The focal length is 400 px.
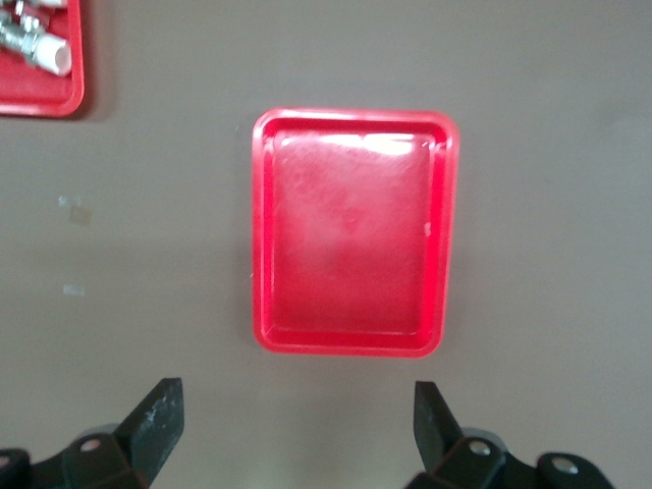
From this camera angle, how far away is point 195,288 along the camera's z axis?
58.1 centimetres

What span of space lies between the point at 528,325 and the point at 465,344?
9.7 centimetres

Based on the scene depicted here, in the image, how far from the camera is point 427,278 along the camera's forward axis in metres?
0.566

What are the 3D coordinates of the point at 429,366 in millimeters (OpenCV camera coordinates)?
(152, 181, 593)

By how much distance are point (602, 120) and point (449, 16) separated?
0.250 m

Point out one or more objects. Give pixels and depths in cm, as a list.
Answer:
- white-capped metal fitting [40, 46]: 48.7 cm

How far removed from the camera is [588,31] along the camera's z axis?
51.1 centimetres

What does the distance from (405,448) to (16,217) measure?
68.2cm

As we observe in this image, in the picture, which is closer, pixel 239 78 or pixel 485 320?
pixel 239 78

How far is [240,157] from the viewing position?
548 mm

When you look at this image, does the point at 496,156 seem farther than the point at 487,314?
No

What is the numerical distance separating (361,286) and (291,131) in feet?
0.784

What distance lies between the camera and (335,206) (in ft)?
1.823

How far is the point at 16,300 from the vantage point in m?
0.590

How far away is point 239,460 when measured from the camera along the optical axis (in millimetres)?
628

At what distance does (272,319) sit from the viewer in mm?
581

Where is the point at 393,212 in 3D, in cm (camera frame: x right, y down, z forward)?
(9.2, -4.7, 55.5)
